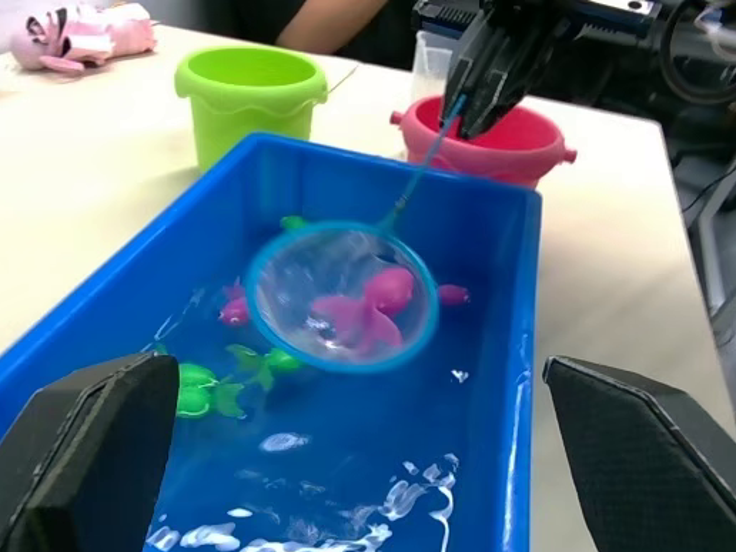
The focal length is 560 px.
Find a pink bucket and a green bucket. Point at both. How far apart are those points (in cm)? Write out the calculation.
Pink bucket: pixel (508, 160), depth ≈ 33.7 cm
Green bucket: pixel (248, 89), depth ≈ 38.5 cm
Gap across the image ≈ 17.7 cm
Depth gap = 38.5 - 33.7 = 4.8 cm
Total distance = √(gap across the image² + depth gap²) = √(17.7² + 4.8²) = 18.3 cm
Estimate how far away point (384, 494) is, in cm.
24.2
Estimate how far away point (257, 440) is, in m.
0.26
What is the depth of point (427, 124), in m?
0.40
